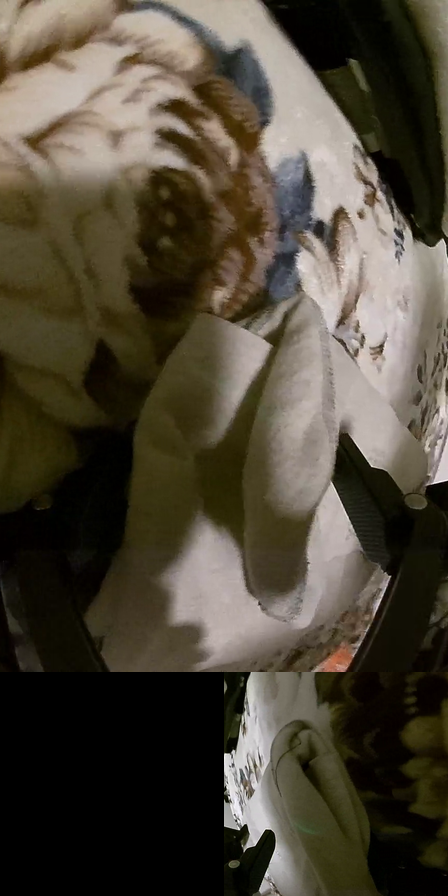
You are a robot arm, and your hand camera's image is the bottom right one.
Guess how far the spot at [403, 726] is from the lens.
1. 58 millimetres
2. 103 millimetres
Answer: 1
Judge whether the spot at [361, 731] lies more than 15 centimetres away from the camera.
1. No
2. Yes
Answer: 1
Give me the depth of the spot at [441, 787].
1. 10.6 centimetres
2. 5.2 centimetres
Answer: 2
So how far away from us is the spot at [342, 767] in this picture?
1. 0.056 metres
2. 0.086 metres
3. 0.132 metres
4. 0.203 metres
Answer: 2
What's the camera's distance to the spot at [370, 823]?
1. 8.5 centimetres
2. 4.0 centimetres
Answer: 1
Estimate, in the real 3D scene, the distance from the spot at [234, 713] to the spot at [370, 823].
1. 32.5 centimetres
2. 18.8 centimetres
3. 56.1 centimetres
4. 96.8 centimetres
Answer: 1
